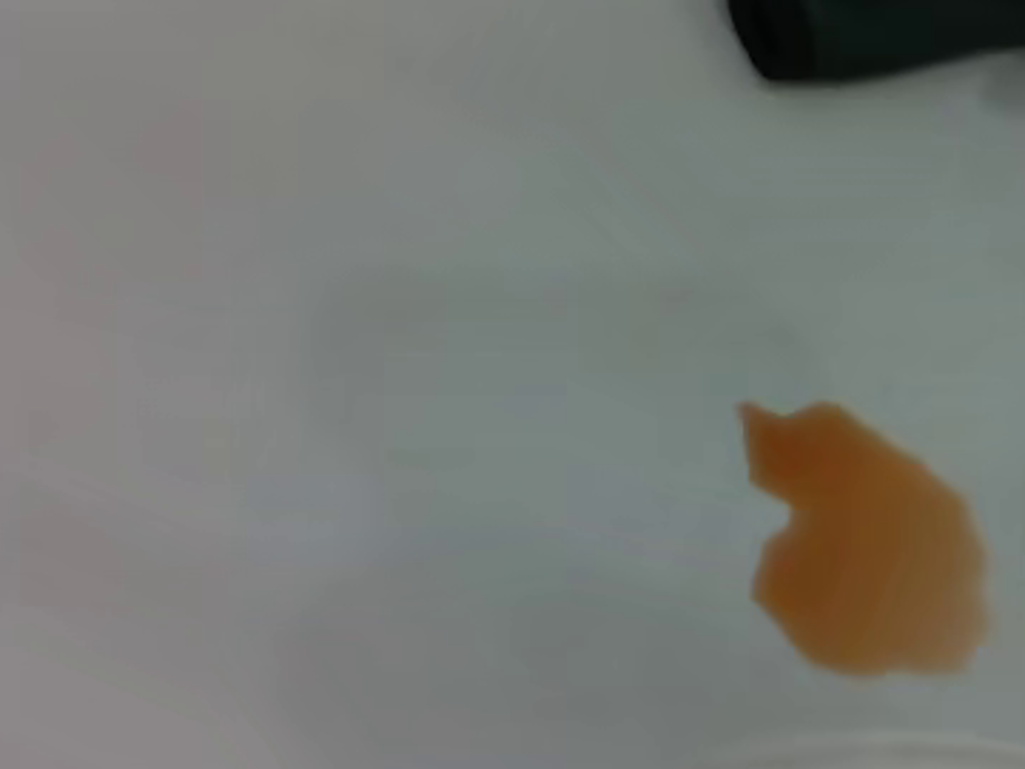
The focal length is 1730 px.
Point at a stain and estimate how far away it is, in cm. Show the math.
Location: (872, 573)
Endpoints: (769, 541), (977, 532)
Size in the image = sqrt((977 - 769)^2 + (541 - 532)^2) = 208 px
Actual size ≈ 4.4 cm
Distance = focal length * actual size / size in the image = 1730 * 4.4 / 208 = 36.6 cm
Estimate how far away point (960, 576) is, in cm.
35.1
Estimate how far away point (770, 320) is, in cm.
38.5
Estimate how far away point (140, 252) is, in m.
0.369
